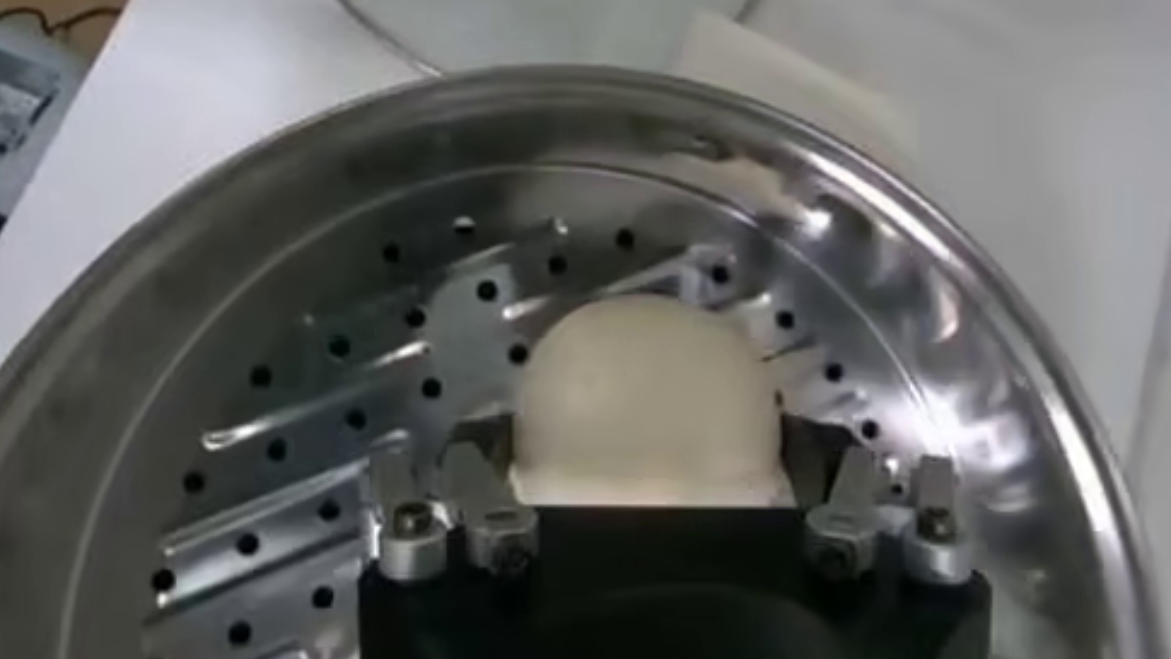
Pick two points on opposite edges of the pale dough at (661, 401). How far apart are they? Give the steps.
Real span ≈ 7.6 cm
Opposite edges: (515, 401), (778, 401)
Apparent span = 778 - 515 = 263 px
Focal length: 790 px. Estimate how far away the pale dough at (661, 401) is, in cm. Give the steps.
Distance from the camera = focal length · real span / apparent span = 790 · 7.6 / 263 = 22.8 cm
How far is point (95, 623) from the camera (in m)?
0.226
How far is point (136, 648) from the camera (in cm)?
22.8
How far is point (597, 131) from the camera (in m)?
0.226
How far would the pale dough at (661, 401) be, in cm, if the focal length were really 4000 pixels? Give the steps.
Distance from the camera = focal length · real span / apparent span = 4000 · 7.6 / 263 = 115.6 cm
